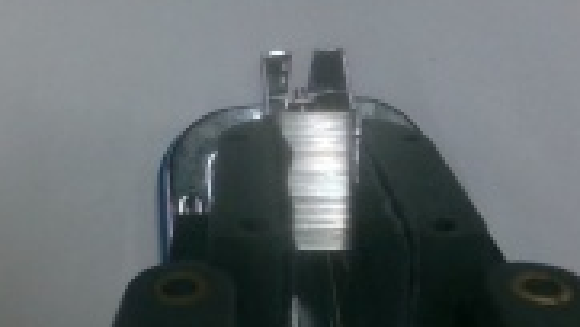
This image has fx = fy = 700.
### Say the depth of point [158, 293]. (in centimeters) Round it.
7 cm

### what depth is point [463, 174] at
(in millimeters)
155 mm

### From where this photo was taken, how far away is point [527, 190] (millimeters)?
154 mm

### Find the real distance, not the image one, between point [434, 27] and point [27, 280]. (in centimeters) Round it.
11 cm

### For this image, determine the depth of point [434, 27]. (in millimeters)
172 mm

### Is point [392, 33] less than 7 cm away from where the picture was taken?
no

